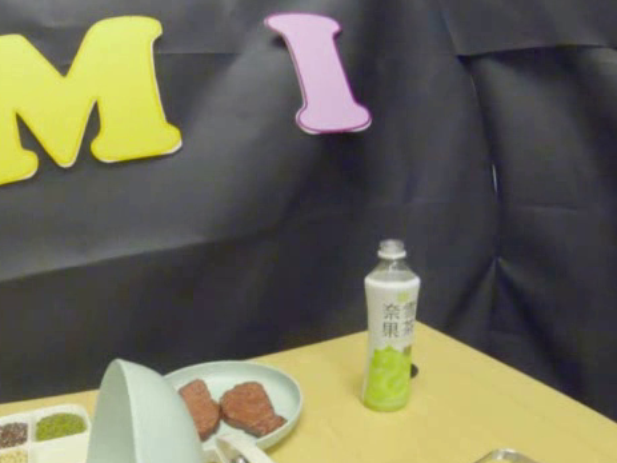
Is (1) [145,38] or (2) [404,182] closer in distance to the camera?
(1) [145,38]

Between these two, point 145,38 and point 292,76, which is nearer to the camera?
point 145,38

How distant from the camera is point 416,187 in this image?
34.04 inches

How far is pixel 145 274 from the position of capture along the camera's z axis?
0.604m

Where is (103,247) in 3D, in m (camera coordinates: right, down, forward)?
(-0.294, 0.020, 0.572)

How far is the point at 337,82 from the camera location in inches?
30.45

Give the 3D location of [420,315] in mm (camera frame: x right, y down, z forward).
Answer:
(247, 191, 887)

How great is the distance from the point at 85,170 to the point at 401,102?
0.627 metres

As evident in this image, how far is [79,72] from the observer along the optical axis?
0.551 meters

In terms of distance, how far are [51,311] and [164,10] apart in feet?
1.984

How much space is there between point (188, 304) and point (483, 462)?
508 mm

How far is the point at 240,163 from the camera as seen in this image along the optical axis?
67.8 centimetres

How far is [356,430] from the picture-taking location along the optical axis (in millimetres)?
428

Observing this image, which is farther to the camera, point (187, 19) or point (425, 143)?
point (425, 143)

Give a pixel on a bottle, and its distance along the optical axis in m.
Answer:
(389, 332), 0.445 m

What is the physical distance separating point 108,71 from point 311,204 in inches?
16.35

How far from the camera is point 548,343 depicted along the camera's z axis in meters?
0.863

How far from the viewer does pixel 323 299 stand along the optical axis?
760mm
